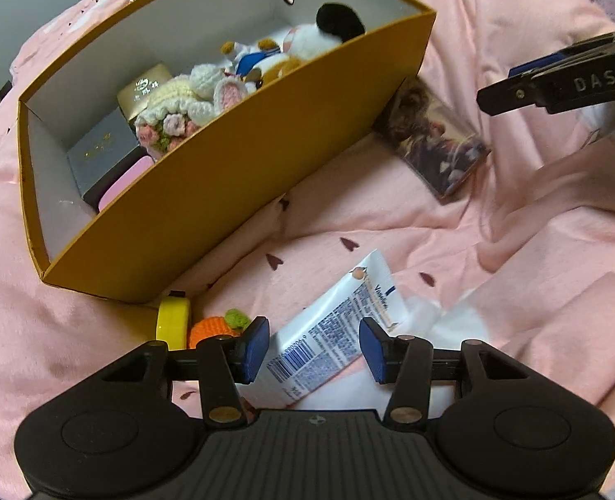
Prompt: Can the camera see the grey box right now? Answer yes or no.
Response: yes

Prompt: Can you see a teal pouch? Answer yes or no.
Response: no

